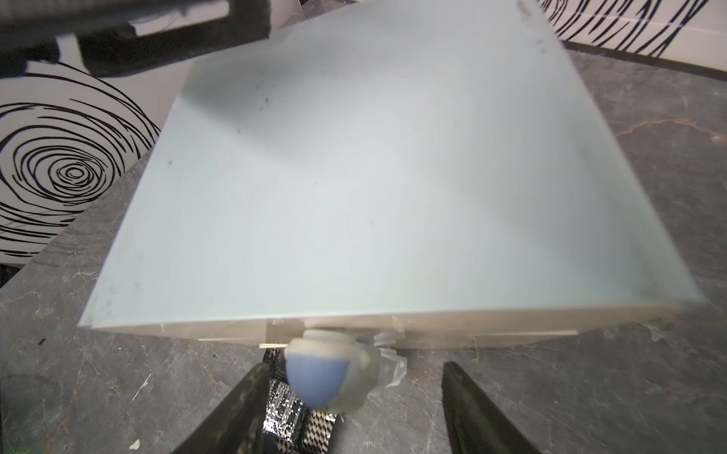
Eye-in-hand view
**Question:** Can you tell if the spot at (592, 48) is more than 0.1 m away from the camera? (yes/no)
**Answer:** Yes

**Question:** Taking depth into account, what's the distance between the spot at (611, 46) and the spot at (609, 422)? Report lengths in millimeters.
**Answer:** 357 mm

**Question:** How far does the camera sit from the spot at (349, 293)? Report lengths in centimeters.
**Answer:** 6.2 cm

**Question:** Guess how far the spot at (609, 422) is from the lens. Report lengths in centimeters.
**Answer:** 15.6 cm

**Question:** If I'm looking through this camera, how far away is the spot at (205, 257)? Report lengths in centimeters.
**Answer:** 8.1 cm

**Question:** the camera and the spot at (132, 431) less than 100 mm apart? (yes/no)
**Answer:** No

